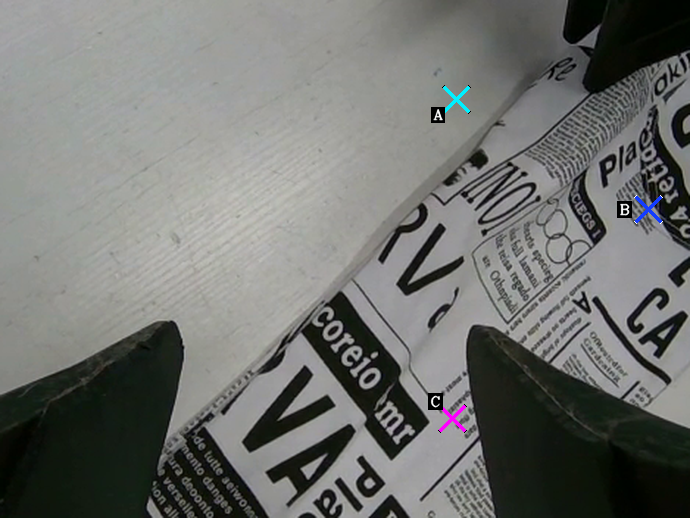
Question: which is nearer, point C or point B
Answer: Point C

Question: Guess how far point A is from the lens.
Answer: 375mm

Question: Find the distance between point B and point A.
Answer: 154mm

